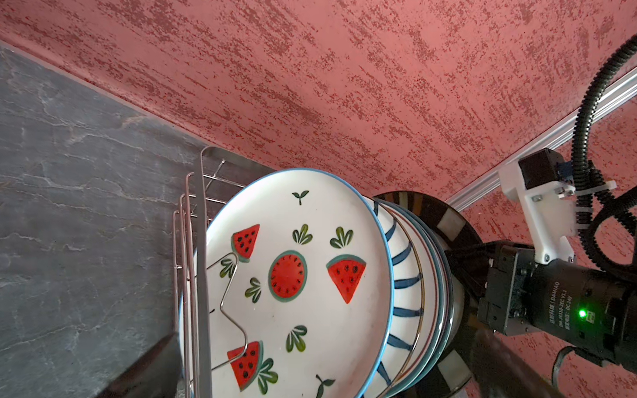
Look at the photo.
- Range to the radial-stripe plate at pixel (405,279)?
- 26.4 cm
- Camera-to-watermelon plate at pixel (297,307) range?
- 25.2 cm
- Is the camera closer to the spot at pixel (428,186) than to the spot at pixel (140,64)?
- nope
